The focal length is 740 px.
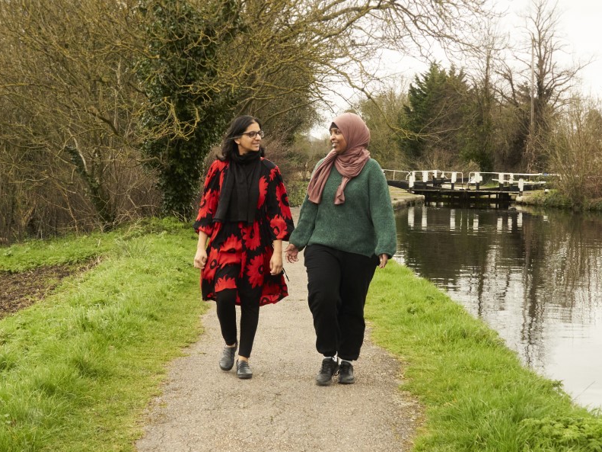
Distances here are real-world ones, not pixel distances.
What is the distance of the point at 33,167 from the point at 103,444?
607 inches

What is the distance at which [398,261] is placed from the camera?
15920mm

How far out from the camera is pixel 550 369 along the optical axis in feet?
25.6

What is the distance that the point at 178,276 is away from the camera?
31.9 ft

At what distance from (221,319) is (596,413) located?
253cm

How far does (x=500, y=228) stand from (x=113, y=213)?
14.1 meters

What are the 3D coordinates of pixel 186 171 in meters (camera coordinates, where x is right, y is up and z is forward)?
(-2.49, 1.19, 16.12)

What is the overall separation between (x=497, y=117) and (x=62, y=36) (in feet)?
132

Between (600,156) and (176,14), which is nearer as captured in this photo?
(176,14)

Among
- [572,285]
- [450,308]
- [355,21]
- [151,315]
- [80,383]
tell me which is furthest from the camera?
[355,21]

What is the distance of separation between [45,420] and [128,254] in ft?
26.1

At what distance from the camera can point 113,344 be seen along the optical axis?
5.99 meters

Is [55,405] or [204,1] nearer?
[55,405]

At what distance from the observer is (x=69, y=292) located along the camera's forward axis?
8939 millimetres

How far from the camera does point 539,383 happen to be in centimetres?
528

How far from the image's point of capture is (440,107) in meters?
52.1

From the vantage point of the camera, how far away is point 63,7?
1485cm

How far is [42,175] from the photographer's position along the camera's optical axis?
1798 centimetres

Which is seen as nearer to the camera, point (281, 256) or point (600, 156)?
point (281, 256)

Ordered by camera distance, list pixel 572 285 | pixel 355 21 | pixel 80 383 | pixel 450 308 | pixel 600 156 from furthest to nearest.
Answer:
pixel 600 156
pixel 355 21
pixel 572 285
pixel 450 308
pixel 80 383

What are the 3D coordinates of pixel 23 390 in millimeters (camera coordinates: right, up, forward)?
(-1620, -959, 4339)

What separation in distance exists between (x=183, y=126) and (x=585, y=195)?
2359 centimetres

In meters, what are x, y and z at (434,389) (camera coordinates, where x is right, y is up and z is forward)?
(0.90, -1.10, 4.99)
